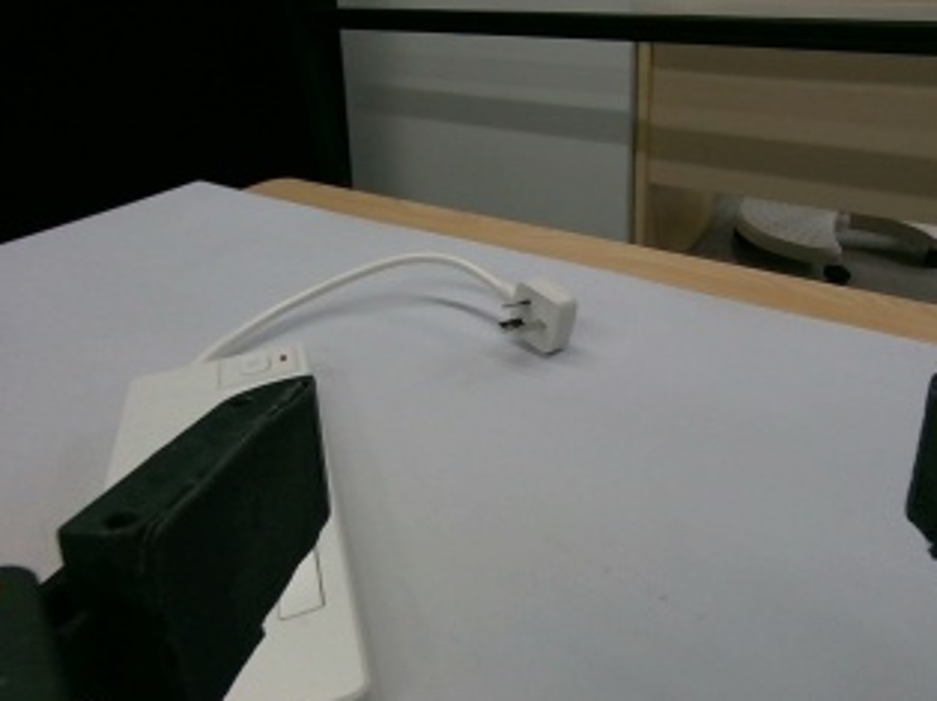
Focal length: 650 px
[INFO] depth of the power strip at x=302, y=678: 0.188 meters
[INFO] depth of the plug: 0.363 meters
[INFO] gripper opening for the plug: 0.037 meters
